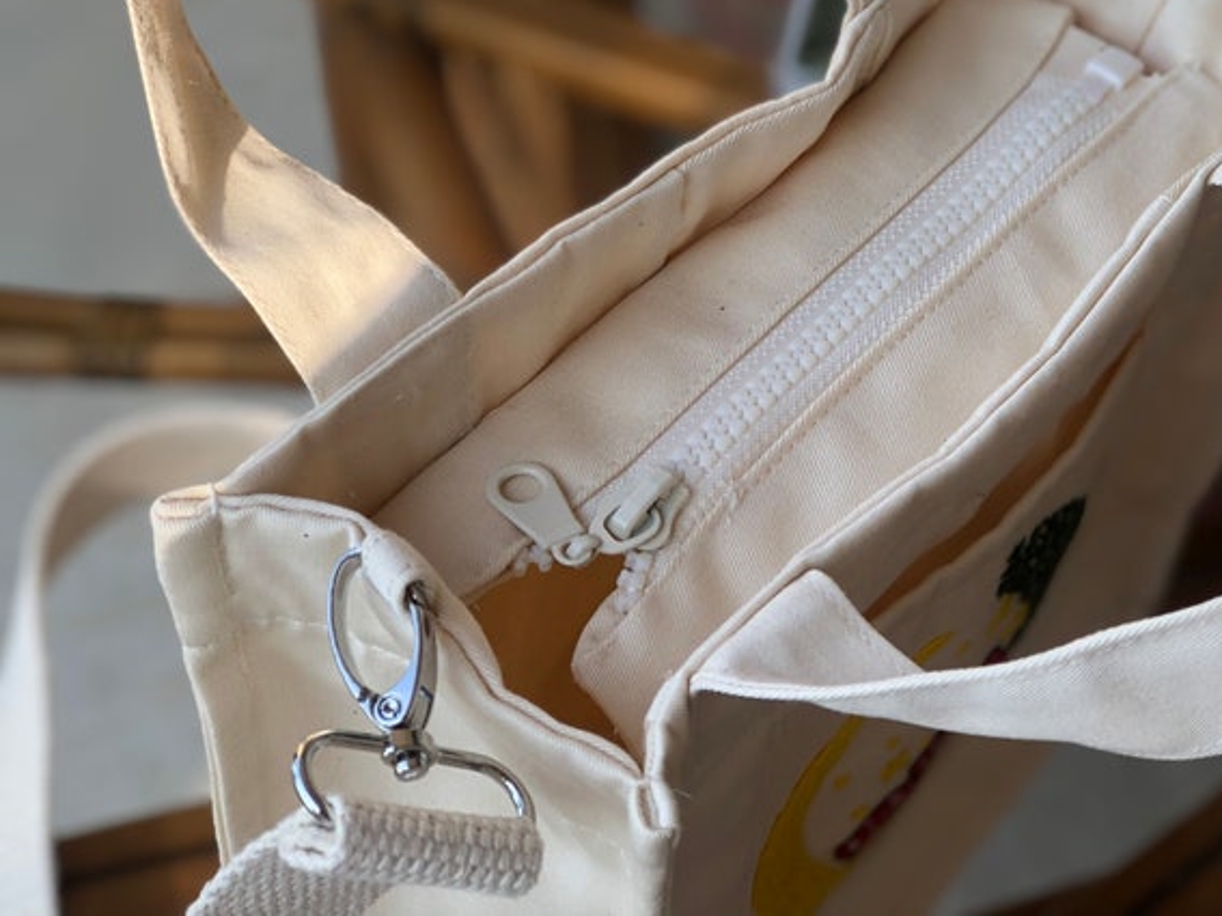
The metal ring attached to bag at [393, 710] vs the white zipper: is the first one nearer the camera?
Yes.

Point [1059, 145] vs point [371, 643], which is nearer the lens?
Point [371, 643].

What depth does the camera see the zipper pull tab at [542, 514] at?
0.453 m.

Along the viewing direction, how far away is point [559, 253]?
0.462 m.

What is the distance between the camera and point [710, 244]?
0.496 m.

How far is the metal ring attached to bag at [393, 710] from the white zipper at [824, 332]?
0.110 m.

